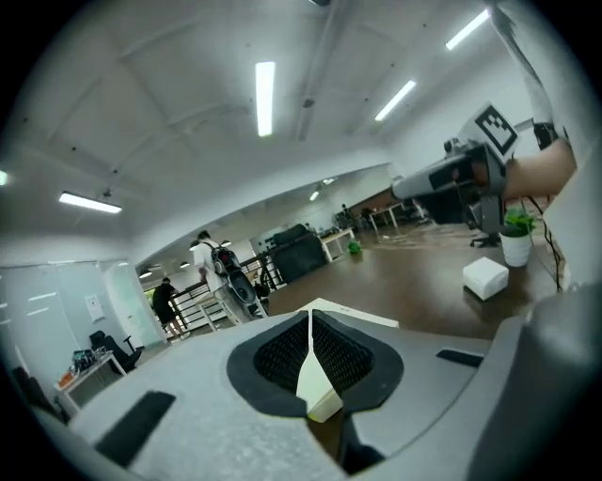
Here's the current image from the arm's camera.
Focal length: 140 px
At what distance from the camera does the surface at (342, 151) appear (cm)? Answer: 353.1
